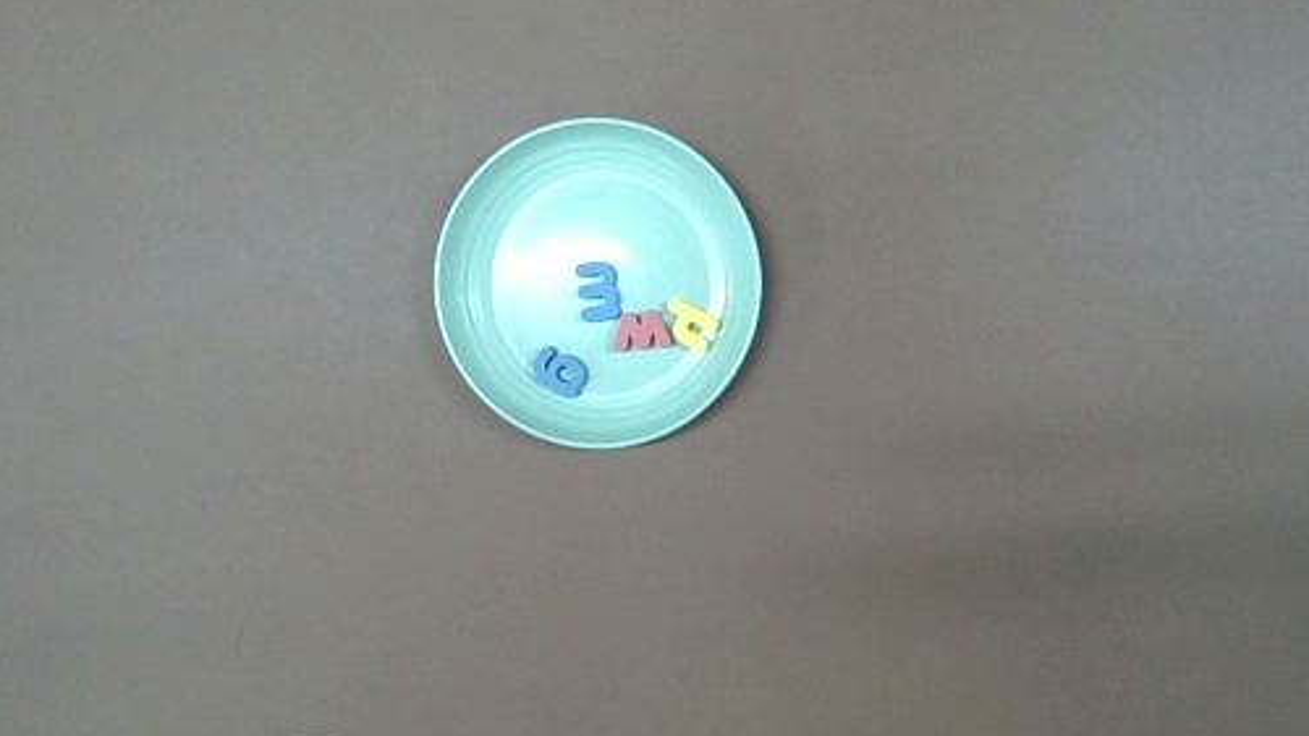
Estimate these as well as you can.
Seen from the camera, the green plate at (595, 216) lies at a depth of 633mm.
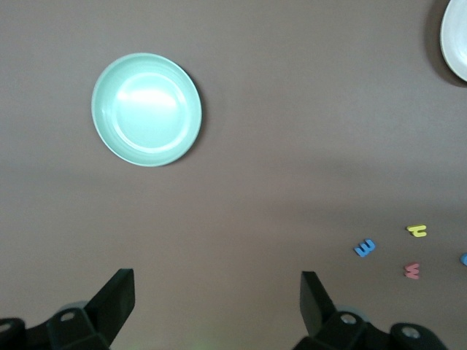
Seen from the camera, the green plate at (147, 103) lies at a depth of 528mm.
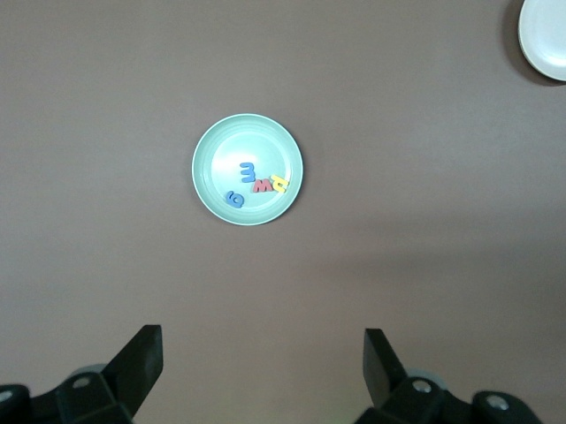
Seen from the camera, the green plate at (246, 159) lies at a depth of 633mm.
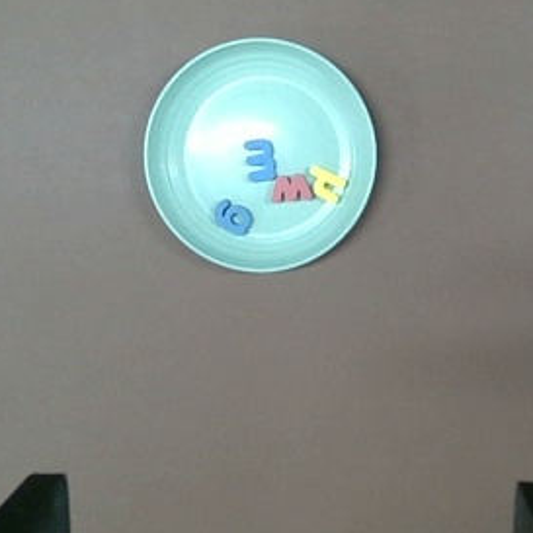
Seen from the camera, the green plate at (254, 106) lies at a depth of 664mm.
